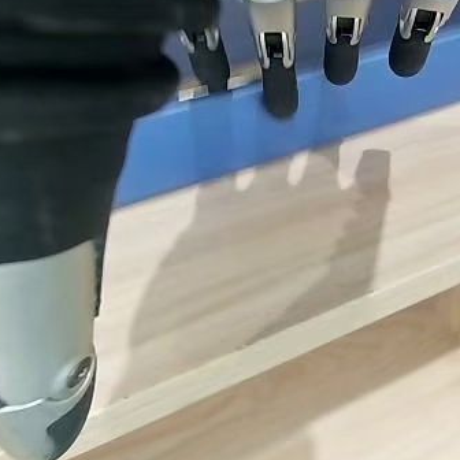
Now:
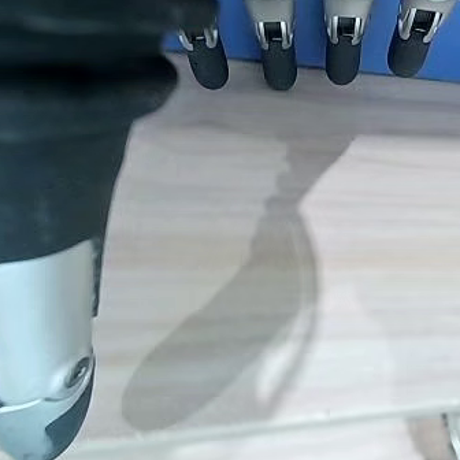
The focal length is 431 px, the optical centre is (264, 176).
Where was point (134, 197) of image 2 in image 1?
[174, 257]
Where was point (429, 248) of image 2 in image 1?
[423, 202]
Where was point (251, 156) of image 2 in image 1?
[253, 191]
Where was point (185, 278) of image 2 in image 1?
[240, 299]
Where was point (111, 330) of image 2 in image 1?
[198, 360]
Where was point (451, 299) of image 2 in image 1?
[457, 232]
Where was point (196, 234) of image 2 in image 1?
[234, 264]
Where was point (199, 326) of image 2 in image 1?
[266, 329]
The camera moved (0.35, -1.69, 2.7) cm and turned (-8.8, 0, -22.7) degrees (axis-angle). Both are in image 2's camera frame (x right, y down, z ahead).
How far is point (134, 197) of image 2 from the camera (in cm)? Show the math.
In image 1: (174, 257)
Lens distortion: small
With the camera's turn undone = (174, 257) rotated by (8.8, 0, 22.7) degrees = (164, 151)
Parallax in y = 151 - 197 = -46 px
Pixels from centre = 151 - 176 = -25 px
Depth = (focal length * move down - pixels from centre * move ahead) / parallax = (431 * (-1.69) - (-25) * 2.7) / (-46) = (-728.39 - (-67.5)) / (-46) = -660.89 / (-46) = 14.4 cm
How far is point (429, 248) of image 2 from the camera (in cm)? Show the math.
In image 1: (423, 202)
Lens distortion: small
With the camera's turn undone = (423, 202) rotated by (8.8, 0, 22.7) degrees = (412, 196)
Parallax in y = 196 - 248 = -52 px
Pixels from centre = 196 - 176 = 20 px
Depth = (focal length * move down - pixels from centre * move ahead) / parallax = (431 * (-1.69) - 20 * 2.7) / (-52) = (-728.39 - 54) / (-52) = -782.39 / (-52) = 15.0 cm
